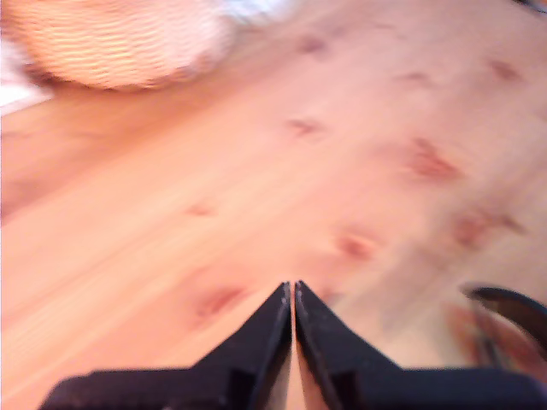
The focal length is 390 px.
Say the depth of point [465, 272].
Roughly 32 cm.

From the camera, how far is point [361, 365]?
Roughly 8 cm.

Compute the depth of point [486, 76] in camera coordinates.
Roughly 49 cm.

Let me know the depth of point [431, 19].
Roughly 58 cm.

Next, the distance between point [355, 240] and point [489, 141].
Roughly 20 cm.

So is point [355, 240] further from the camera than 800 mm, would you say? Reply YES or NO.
NO.

